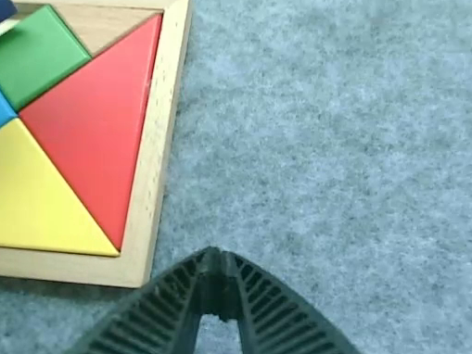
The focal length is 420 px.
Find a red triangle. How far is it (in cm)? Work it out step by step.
Pixel: (86, 120)
Endpoints: (22, 111), (141, 132)
Size in pixels = √((141 - 22)² + (132 - 111)²) = 121 px
Real size ≈ 4.6 cm
Distance = focal length · real size / size in pixels = 420 · 4.6 / 121 = 16.0 cm
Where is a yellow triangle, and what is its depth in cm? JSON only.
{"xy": [6, 196], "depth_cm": 14.8}
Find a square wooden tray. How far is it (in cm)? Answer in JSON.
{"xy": [126, 271], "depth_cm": 14.2}
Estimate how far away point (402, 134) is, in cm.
16.0
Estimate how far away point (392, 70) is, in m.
0.168
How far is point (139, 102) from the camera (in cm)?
15.8
